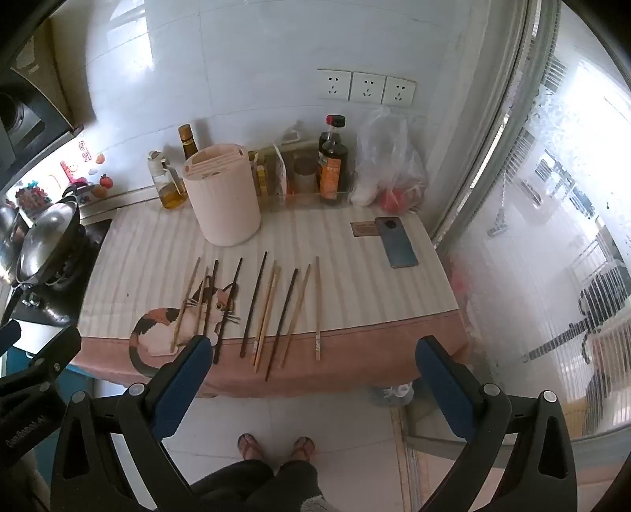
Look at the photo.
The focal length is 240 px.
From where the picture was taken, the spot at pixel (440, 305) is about 20.6 in away.
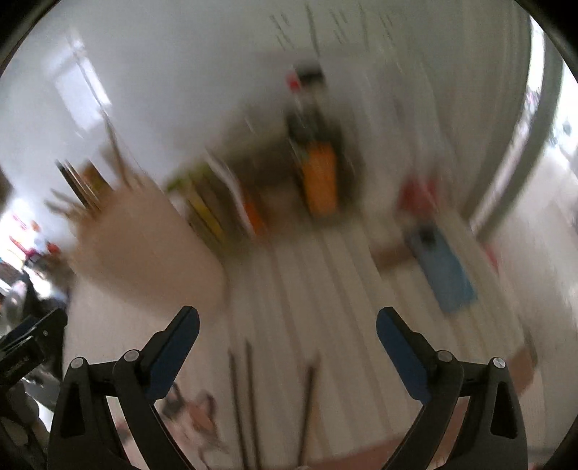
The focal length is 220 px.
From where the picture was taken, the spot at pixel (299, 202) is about 13.3 in away.
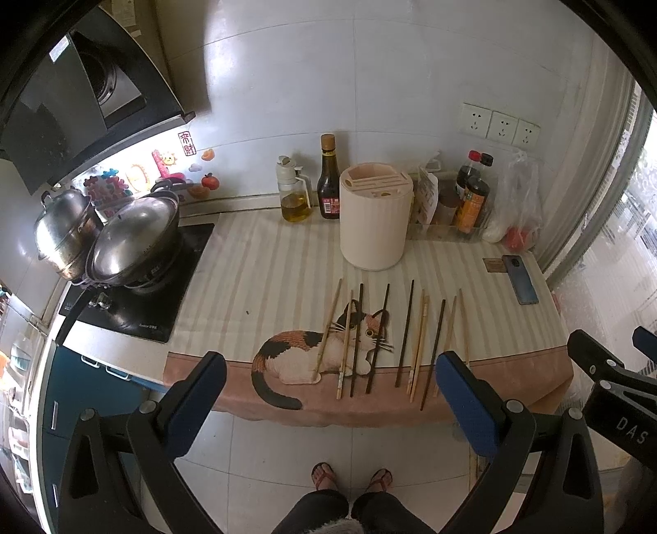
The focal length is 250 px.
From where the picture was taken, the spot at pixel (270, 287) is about 22.8 in away.
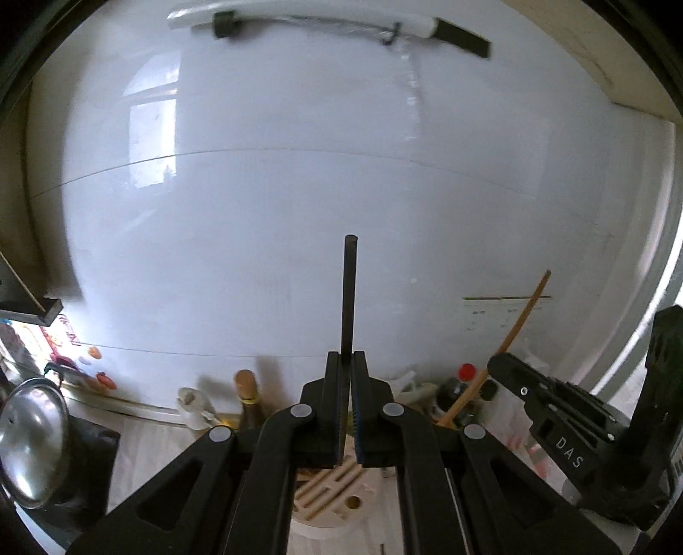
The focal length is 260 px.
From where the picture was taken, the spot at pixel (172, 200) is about 9.3 in away.
